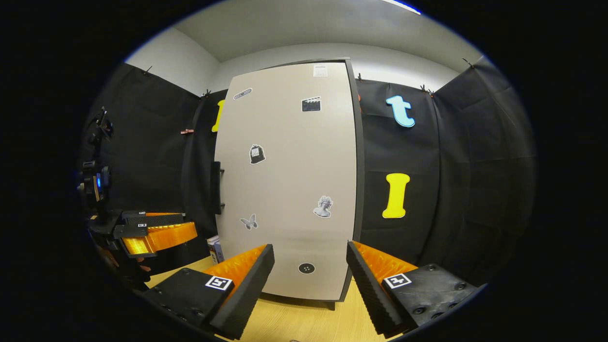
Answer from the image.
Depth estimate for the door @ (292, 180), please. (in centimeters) About 31.0 cm.
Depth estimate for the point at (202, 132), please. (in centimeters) About 94.8 cm.
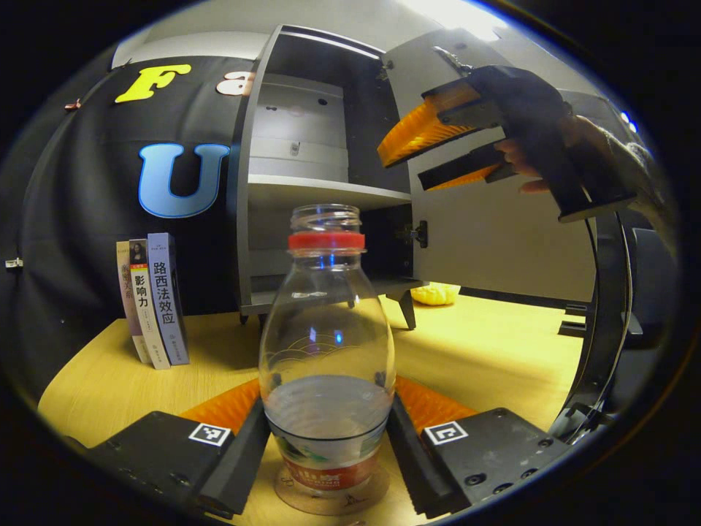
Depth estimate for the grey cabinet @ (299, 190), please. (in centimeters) About 35.7 cm.
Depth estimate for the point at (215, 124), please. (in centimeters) About 57.7 cm.
